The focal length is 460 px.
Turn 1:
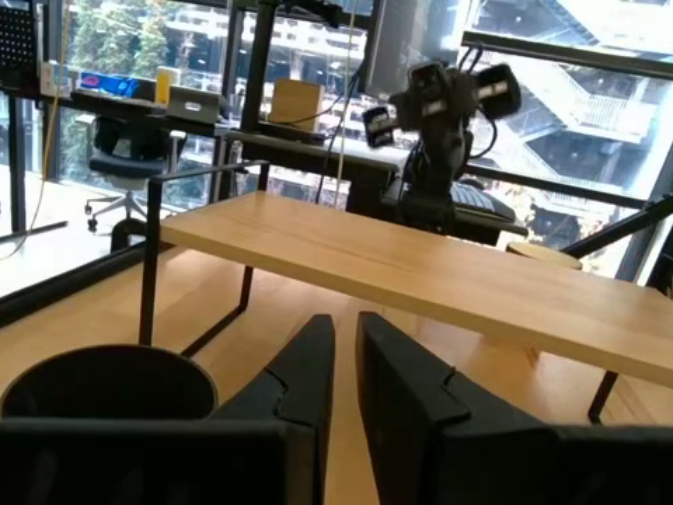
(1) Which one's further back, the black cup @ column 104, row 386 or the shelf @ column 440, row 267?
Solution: The shelf.
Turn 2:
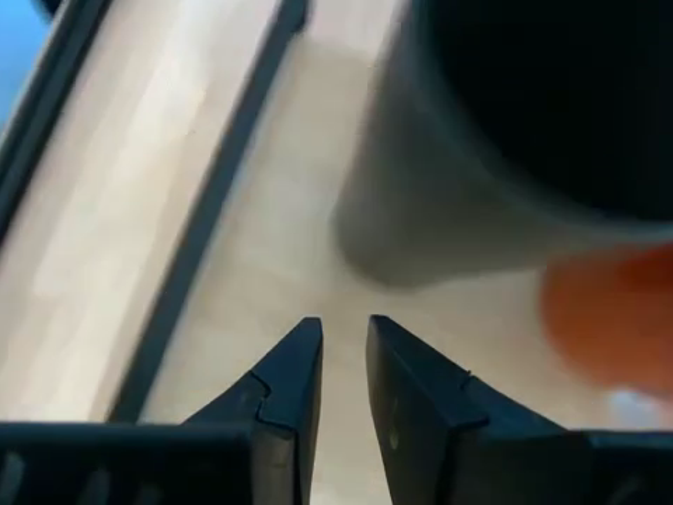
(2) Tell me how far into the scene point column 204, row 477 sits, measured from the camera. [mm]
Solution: 34 millimetres.
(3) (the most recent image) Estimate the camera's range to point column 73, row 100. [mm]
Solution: 349 millimetres.
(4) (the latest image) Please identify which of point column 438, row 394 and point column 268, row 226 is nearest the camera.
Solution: Point column 438, row 394.
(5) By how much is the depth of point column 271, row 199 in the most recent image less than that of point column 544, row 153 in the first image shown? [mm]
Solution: 3107 millimetres.
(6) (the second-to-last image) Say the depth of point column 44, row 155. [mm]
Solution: 2805 millimetres.
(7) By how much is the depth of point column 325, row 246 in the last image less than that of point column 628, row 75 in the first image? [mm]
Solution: 2927 millimetres.
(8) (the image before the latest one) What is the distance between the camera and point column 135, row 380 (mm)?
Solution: 199 millimetres.
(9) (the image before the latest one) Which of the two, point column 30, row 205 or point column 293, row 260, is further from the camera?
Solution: Point column 30, row 205.
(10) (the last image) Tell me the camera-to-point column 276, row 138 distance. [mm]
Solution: 218 millimetres.
